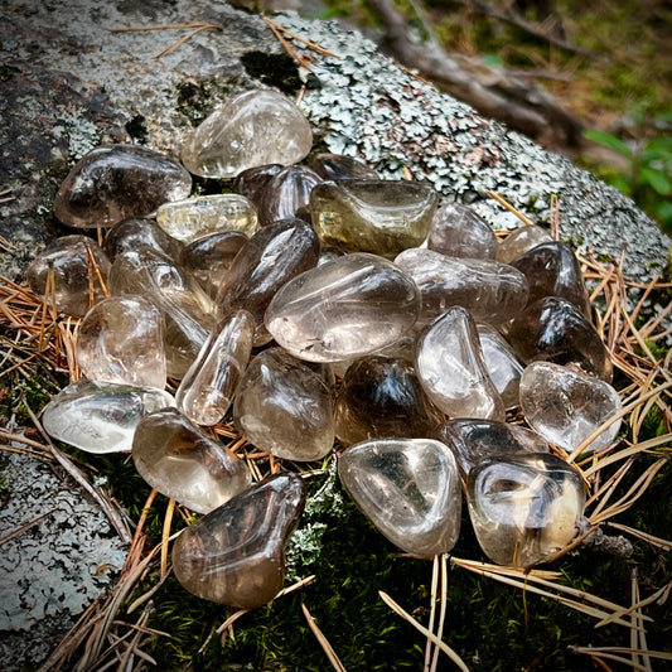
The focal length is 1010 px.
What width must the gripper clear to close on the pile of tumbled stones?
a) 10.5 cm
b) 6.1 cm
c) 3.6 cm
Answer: a
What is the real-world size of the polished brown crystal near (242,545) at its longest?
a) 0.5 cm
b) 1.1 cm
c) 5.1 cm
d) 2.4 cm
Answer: d
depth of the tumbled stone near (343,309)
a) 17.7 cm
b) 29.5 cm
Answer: a
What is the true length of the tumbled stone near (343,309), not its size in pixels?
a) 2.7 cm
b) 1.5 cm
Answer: a
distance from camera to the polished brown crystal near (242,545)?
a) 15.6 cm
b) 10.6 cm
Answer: a
